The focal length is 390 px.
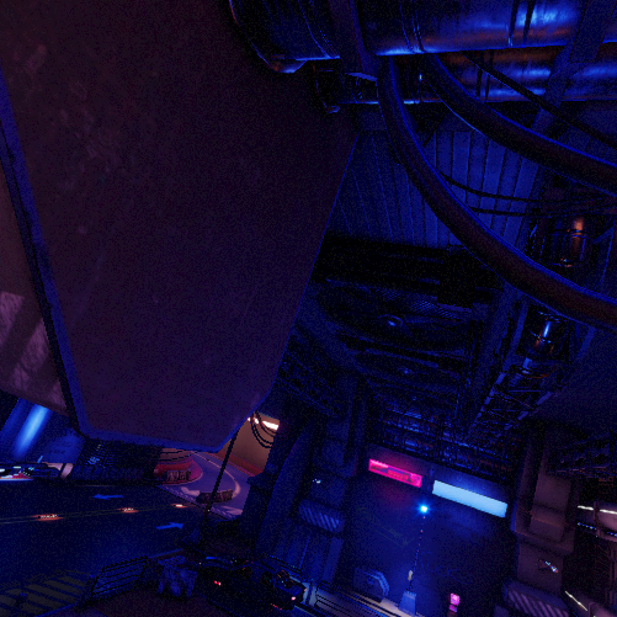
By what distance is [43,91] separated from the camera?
1883 mm

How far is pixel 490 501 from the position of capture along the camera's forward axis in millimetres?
26099

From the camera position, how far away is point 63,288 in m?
2.18

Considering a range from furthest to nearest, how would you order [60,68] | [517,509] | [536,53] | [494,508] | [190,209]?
[494,508] → [517,509] → [536,53] → [190,209] → [60,68]

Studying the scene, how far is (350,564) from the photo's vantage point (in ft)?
91.1

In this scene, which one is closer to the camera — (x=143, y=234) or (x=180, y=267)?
(x=143, y=234)

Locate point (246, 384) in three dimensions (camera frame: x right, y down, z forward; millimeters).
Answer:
(-659, 808, 4280)

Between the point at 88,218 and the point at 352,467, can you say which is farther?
the point at 352,467

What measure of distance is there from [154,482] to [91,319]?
4016cm

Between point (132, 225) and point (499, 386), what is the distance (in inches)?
330

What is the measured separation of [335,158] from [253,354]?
298 cm

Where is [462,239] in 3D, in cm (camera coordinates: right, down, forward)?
(105, -47, 264)

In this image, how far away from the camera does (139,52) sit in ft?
7.58

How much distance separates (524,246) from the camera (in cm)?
816

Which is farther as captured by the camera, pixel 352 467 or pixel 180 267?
pixel 352 467

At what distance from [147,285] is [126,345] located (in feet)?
1.40

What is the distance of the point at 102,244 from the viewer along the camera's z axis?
2348mm

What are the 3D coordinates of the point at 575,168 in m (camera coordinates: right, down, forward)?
(1.94, -1.02, 2.78)

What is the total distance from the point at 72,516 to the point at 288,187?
87.4ft

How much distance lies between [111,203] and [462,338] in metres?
11.2

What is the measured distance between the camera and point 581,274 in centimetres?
593

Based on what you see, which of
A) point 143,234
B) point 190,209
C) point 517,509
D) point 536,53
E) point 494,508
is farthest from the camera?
point 494,508

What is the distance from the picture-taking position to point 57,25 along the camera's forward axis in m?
1.87
